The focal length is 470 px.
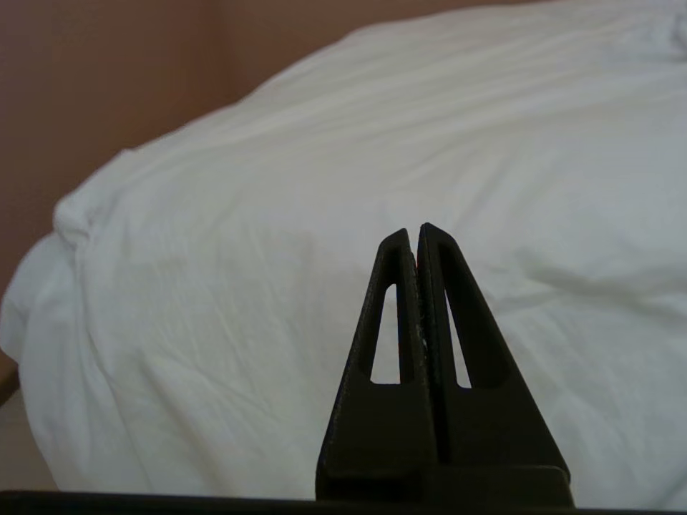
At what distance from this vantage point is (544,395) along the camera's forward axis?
32.6 centimetres

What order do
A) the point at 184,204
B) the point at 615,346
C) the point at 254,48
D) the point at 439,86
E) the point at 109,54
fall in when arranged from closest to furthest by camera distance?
the point at 615,346 < the point at 184,204 < the point at 439,86 < the point at 109,54 < the point at 254,48

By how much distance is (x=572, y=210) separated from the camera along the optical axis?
34.5cm

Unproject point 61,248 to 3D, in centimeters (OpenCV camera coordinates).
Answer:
(-29.1, -0.9, 50.1)

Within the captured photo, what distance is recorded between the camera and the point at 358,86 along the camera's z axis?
70.7 cm

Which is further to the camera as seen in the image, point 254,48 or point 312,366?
point 254,48

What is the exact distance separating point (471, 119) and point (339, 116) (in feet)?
0.549

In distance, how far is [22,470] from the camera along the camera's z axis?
985 millimetres

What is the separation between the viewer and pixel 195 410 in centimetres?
38.4

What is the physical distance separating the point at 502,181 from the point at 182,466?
36.7cm

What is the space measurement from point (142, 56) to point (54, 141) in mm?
620

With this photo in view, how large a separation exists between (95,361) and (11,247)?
1012 mm

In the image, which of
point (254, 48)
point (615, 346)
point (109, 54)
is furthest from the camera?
point (254, 48)

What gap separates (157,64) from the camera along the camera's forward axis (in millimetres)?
1922

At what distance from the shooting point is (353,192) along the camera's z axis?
411 mm

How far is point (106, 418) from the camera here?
43.1 centimetres

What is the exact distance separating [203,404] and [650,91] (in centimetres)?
56.3

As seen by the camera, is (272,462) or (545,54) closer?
(272,462)

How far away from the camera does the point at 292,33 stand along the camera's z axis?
243.5 cm

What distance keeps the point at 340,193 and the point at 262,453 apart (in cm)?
22.4

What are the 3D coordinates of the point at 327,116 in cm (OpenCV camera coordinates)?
(-1.9, -17.9, 59.6)

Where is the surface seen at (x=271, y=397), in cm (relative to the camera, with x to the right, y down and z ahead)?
(-5.6, 11.0, 37.0)

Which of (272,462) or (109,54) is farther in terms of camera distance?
(109,54)
